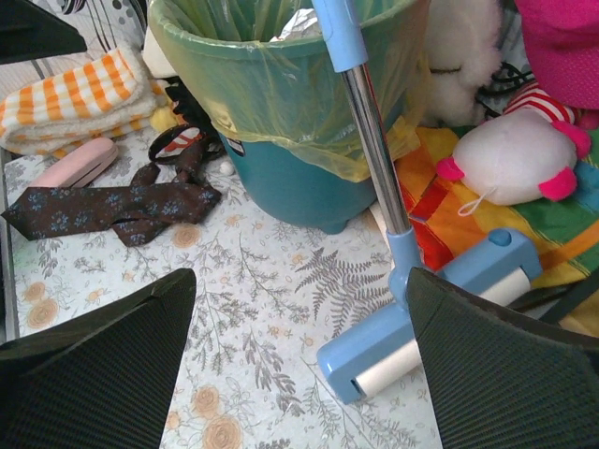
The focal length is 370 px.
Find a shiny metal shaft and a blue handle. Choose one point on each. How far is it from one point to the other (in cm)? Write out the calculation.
Shiny metal shaft: at (357, 79), depth ≈ 23.9 cm
Blue handle: at (338, 21), depth ≈ 22.2 cm
Difference across the image ≈ 3.2 cm
Depth difference = 23.9 - 22.2 = 1.7 cm
Total distance = √(difference across the image² + depth difference²) = √(3.2² + 1.7²) = 3.6 cm
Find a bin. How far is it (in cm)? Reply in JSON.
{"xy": [273, 98], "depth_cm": 28.4}
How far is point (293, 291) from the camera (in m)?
0.439
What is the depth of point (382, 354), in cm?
33.0
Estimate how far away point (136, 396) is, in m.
0.096
